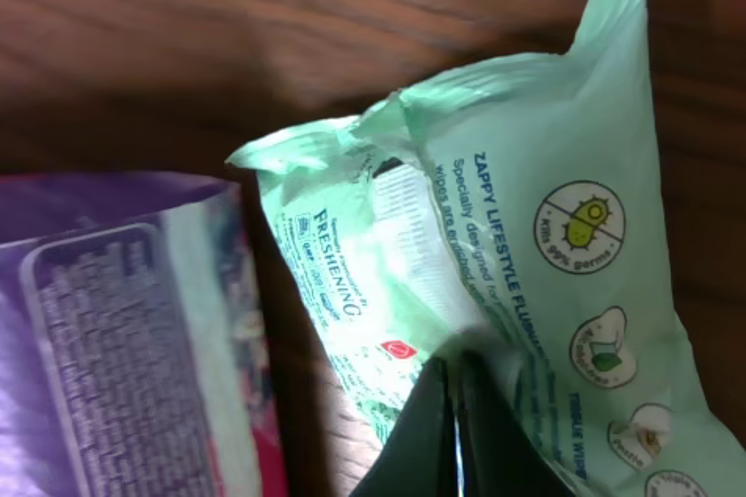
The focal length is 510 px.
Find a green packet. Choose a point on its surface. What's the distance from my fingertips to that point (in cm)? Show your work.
Where the fingertips would meet: pixel (442, 399), depth ≈ 9.5 cm
Green packet: pixel (464, 209), depth ≈ 8.1 cm
Ahead = object depth − fingertip depth = 8.1 − 9.5 = -1.4 cm
Right of the fingertips ≈ 0.4 cm
Down from the fingertips ≈ -3.5 cm
Total distance = √(ahead² + right² + down²) = √((-1.4)² + 0.4² + (-3.5)²) = 3.8 cm
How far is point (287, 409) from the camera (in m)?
0.13
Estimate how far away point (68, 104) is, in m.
0.13
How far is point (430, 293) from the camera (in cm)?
8.7
